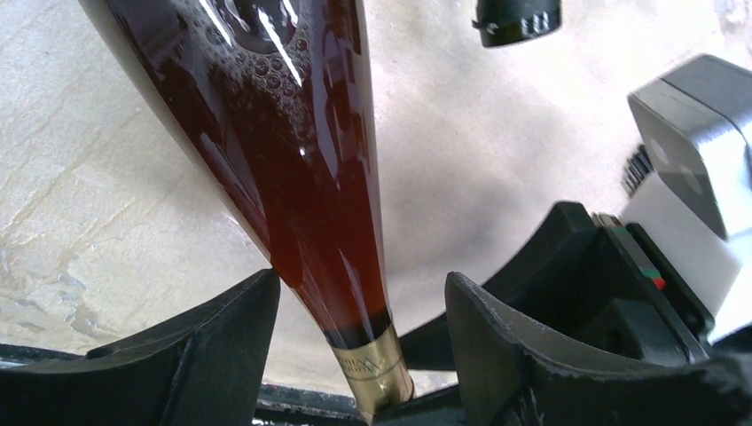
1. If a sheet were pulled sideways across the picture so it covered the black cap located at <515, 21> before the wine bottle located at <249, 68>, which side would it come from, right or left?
right
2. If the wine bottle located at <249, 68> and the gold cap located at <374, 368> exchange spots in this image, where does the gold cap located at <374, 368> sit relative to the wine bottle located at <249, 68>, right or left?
left
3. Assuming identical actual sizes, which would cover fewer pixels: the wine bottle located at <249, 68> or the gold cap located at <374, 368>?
the gold cap
